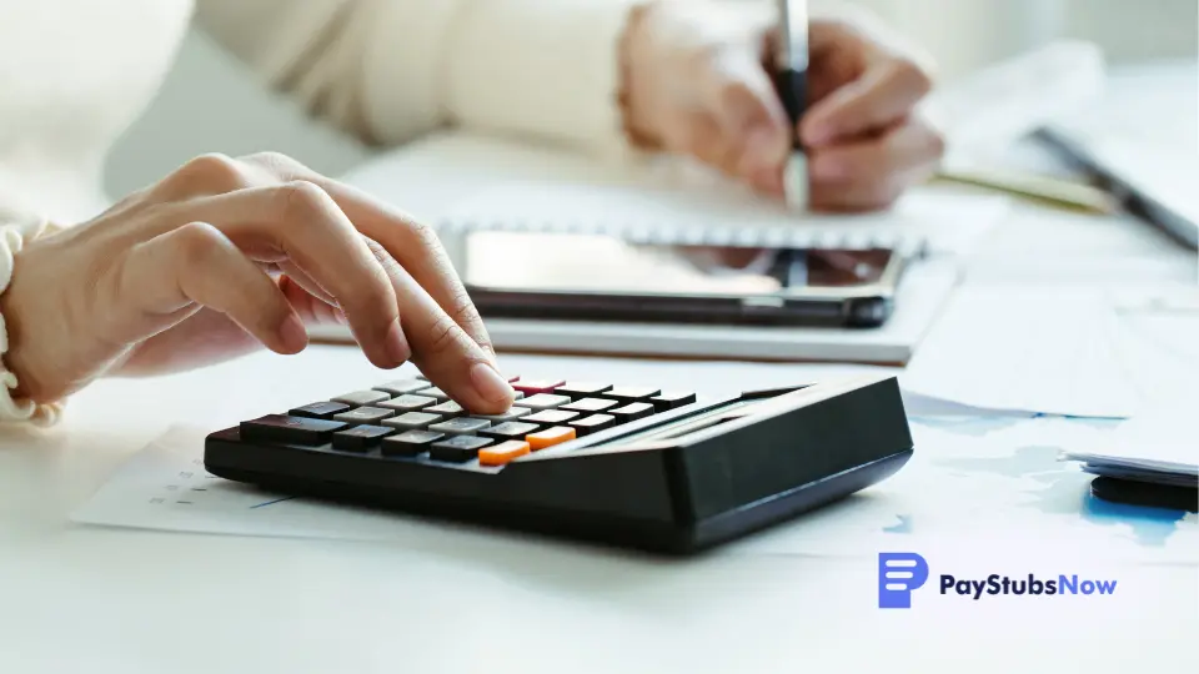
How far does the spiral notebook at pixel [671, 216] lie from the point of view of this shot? 82.3cm from the camera.
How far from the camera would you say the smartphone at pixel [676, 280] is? 69.6cm from the camera.
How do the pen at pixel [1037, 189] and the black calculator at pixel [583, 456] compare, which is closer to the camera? The black calculator is closer to the camera.
